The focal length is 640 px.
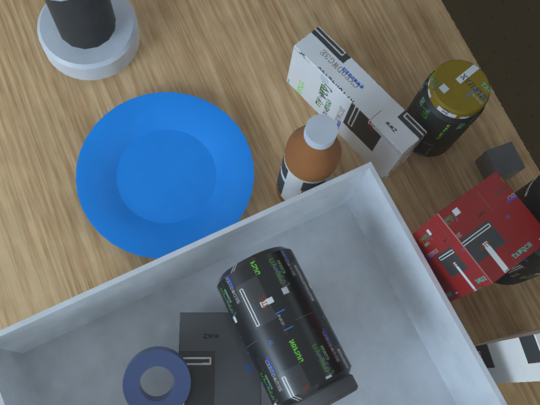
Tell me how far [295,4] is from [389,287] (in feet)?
1.241

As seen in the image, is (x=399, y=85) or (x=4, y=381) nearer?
(x=4, y=381)

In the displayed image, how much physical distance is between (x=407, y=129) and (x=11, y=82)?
0.465 metres

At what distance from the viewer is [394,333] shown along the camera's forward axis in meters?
0.705

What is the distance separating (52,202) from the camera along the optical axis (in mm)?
723

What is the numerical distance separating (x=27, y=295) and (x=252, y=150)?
11.76 inches

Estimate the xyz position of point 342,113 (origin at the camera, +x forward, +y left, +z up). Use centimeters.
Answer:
(72.8, -8.2, 10.1)

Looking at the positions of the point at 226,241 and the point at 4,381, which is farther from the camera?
the point at 226,241

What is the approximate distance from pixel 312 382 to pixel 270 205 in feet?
0.814

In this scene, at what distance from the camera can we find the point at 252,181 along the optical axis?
0.731 meters

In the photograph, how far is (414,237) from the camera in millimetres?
623

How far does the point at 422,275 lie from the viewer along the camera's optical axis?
623 millimetres

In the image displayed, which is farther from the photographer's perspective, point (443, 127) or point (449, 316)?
point (443, 127)

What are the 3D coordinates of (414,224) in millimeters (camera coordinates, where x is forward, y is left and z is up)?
(747, -168, -26)

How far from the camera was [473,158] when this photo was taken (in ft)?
2.549

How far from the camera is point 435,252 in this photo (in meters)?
0.600

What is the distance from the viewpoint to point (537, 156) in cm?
115.7
